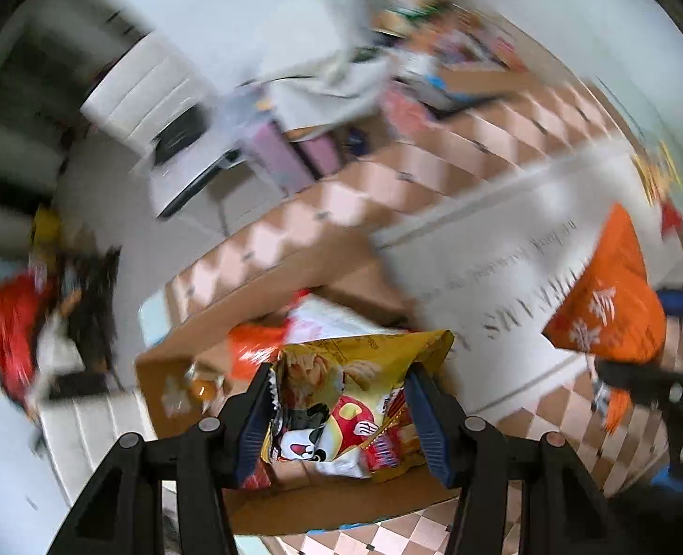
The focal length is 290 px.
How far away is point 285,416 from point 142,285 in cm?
171.8

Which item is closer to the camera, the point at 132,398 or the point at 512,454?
the point at 512,454

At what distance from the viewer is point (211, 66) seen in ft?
2.29

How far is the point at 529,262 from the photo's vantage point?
29.6 cm

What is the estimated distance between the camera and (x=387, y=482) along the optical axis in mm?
252

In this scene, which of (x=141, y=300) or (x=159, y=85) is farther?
(x=141, y=300)

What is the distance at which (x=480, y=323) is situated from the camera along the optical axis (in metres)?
0.30

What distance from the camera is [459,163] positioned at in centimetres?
33.7

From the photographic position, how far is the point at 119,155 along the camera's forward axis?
1.78m

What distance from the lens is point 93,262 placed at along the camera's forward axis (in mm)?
1307

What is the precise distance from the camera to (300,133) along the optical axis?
74.4cm

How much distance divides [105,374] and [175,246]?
1069 mm

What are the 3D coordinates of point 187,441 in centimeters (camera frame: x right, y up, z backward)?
(-4.5, -4.7, -6.5)

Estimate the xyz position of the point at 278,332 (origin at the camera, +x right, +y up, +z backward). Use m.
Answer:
(-0.070, -0.060, -0.310)

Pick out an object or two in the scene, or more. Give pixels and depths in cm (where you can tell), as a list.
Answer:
- orange packet (610,293)
- open cardboard box (183,378): 35.6 cm
- white chair (151,96): 77.5 cm
- yellow snack bag (343,396): 11.6 cm

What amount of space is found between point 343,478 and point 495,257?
0.33 m

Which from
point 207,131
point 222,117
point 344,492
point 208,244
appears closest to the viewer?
point 344,492

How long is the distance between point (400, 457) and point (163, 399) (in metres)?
0.31
